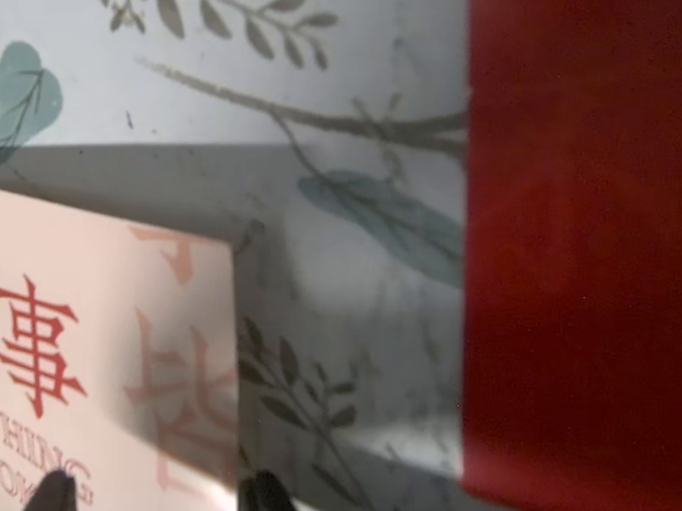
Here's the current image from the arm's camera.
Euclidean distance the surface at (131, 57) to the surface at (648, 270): 7.5 cm.
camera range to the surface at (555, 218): 7.6 cm.
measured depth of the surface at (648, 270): 7.5 cm.
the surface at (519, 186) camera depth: 7.6 cm.
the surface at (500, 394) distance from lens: 8.5 cm.
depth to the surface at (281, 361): 9.6 cm.
